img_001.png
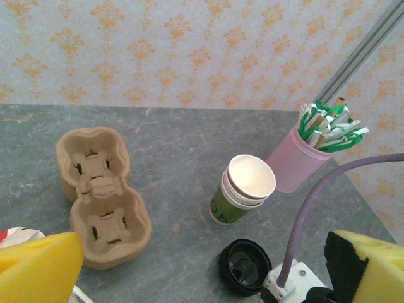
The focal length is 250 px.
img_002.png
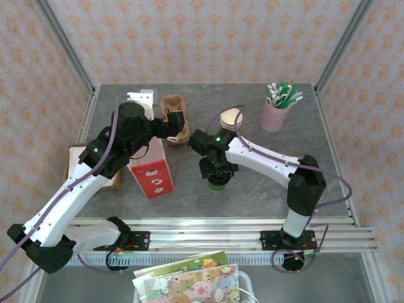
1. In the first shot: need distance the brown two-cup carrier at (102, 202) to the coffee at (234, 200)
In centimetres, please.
Roughly 21.5 cm in a straight line.
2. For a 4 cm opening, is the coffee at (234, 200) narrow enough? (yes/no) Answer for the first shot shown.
No
